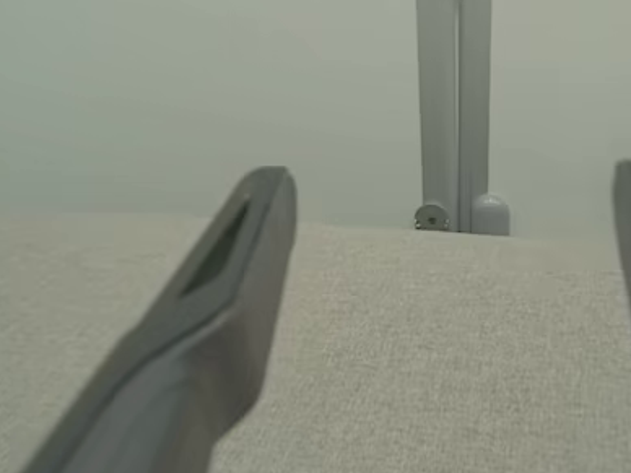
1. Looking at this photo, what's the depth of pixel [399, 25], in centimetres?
77.1 centimetres
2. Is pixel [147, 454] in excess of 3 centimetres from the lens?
Yes
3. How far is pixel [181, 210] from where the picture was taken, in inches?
36.9 inches
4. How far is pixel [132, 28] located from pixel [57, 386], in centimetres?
55.1 centimetres
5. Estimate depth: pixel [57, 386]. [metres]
0.393 metres
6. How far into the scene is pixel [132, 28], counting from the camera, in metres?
0.857 metres
